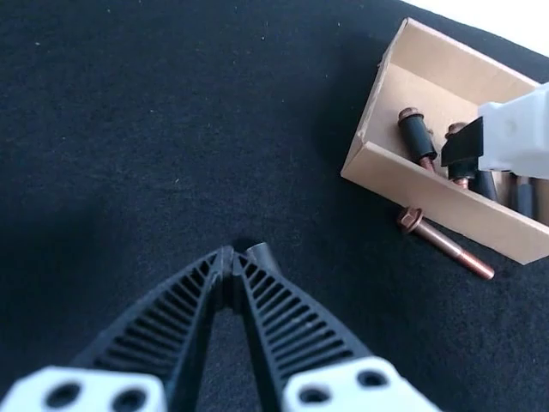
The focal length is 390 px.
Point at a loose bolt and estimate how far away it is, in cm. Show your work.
Location: (445, 249)
Edge pixels: (401, 213), (491, 267)
Apparent size = sqrt((491 - 401)**2 + (267 - 213)**2) = 105 px
True size ~ 6.8 cm
Depth = focal length * true size / apparent size = 390 * 6.8 / 105 = 25.3 cm
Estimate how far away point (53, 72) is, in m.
0.26
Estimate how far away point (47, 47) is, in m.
0.26
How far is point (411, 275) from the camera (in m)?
0.25
